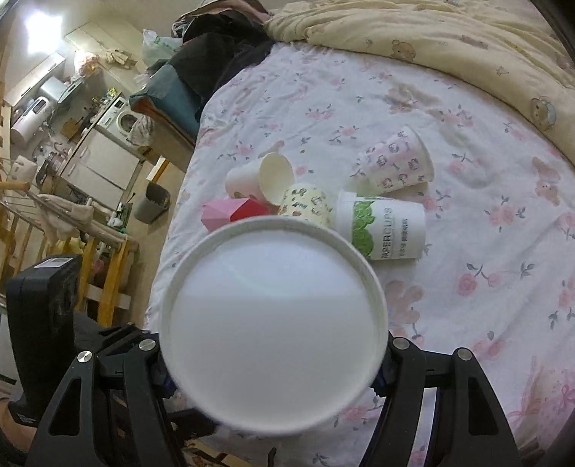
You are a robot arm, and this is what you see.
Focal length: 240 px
How far are the surface at (306, 107) and the surface at (287, 172) from each other in cm? -> 18.7
Estimate depth: the surface at (367, 415). Answer in cm. -> 14.9
Distance from camera: which is greater, the surface at (287, 172) or the surface at (306, 107)? -> surface at (306, 107)
Tell me which of the surface at (398, 118) and the surface at (205, 120) sits nearer to the lens. -> surface at (398, 118)
I'd like the distance from the camera to the surface at (368, 231). Answer in cm. -> 19.2
